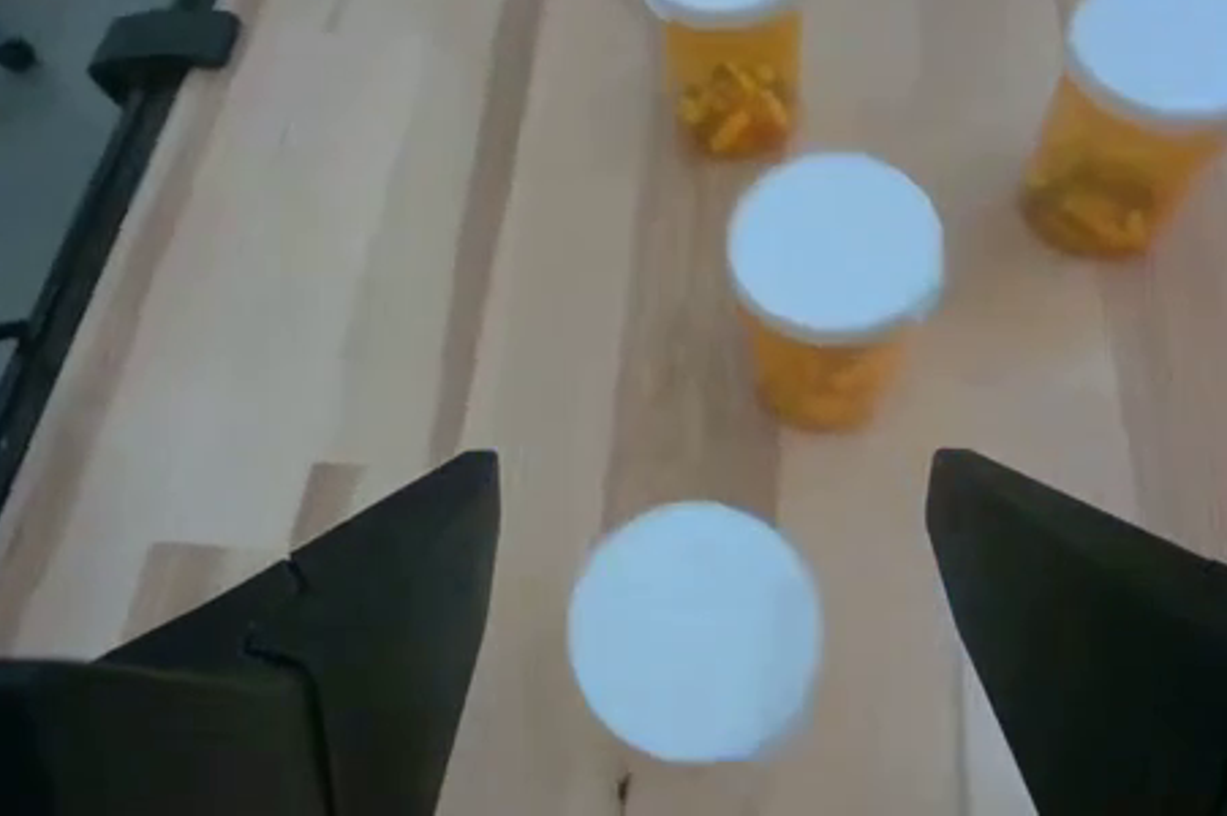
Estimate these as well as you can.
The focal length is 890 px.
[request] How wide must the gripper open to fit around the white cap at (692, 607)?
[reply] 1.7in
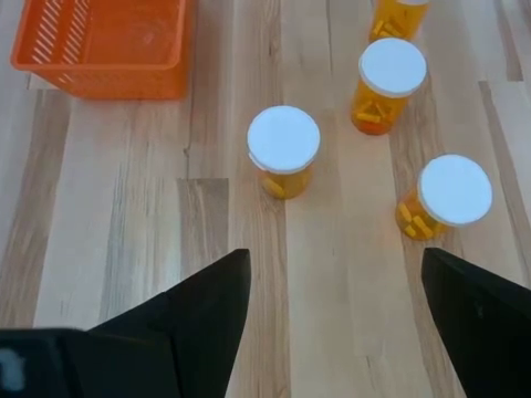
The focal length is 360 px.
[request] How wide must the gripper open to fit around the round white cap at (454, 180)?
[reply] 1.8in
